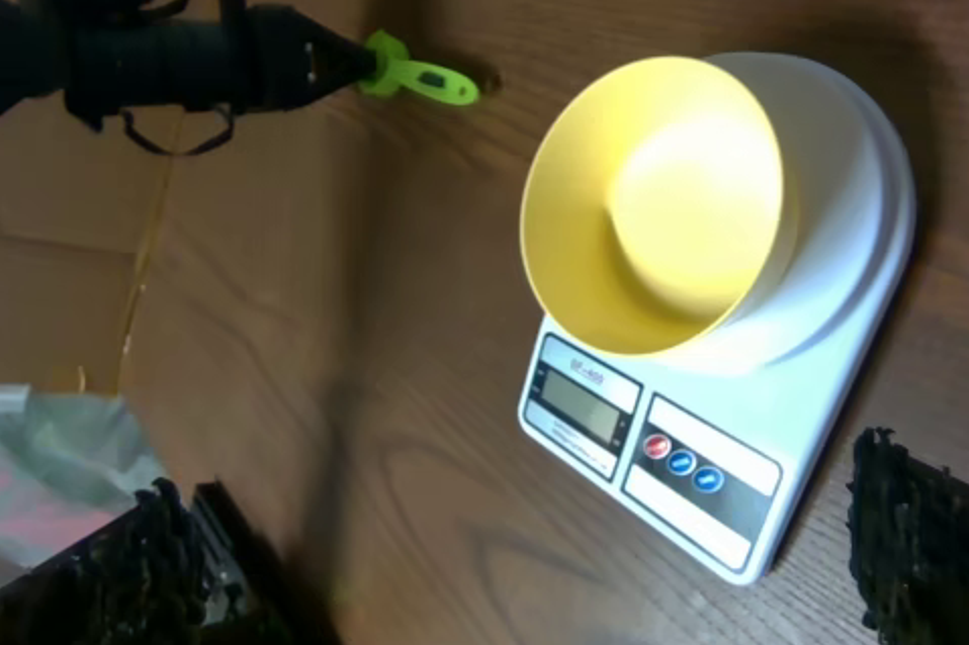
The direction the pale yellow bowl seen at <656, 219> must move sideways to be horizontally centred in the image is left.
For the pale yellow bowl seen at <656, 219> versus the white scale seen at <692, 427> in the camera frame, the vertical direction is up.
Decreasing the gripper's distance from the white scale seen at <692, 427> requires a lateral move to the right.
